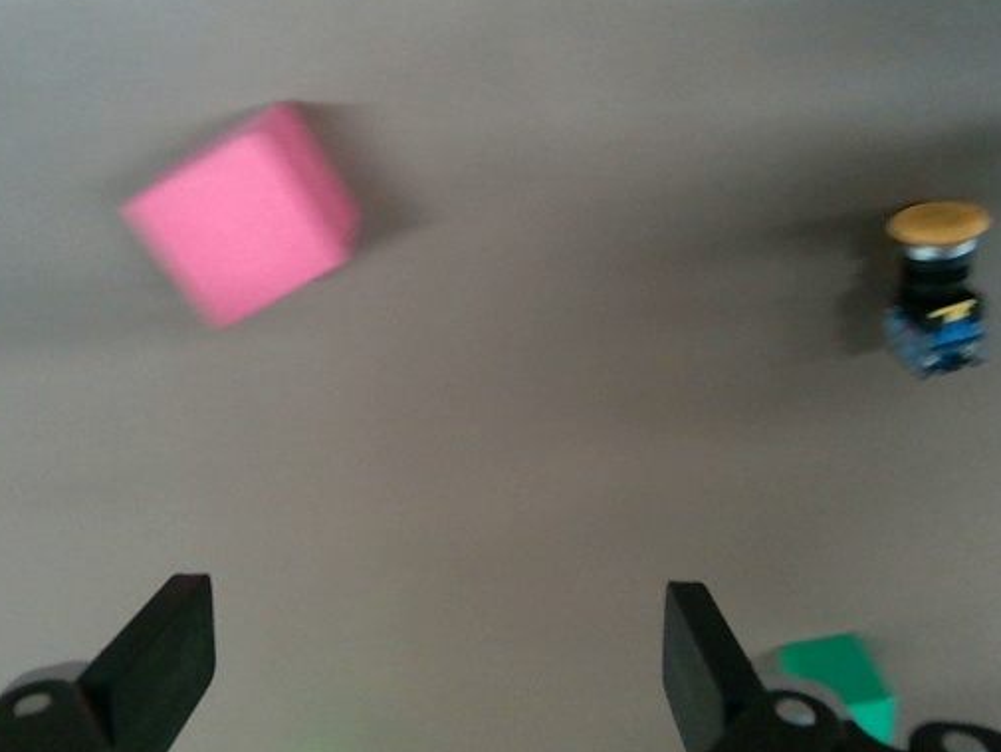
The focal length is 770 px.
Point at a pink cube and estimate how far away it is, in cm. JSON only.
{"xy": [246, 213], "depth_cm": 28.7}
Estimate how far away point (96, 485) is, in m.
0.410
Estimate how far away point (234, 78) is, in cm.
32.1
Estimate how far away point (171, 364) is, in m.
0.380
